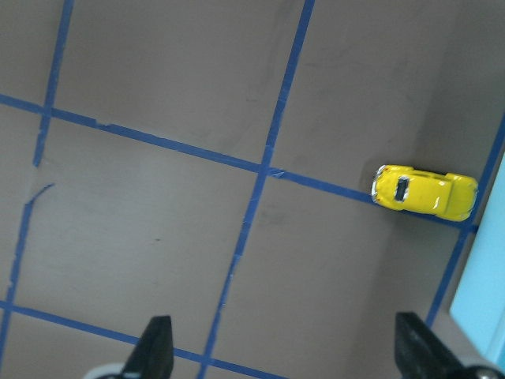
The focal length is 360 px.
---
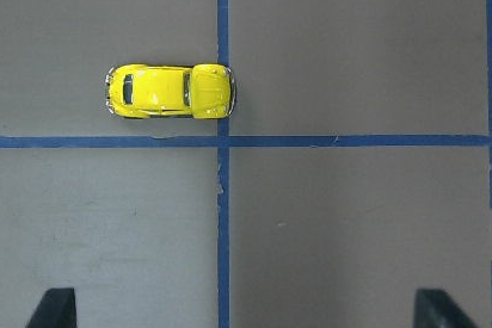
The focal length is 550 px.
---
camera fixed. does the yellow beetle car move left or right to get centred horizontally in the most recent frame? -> right
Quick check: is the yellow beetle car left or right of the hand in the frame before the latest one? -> right
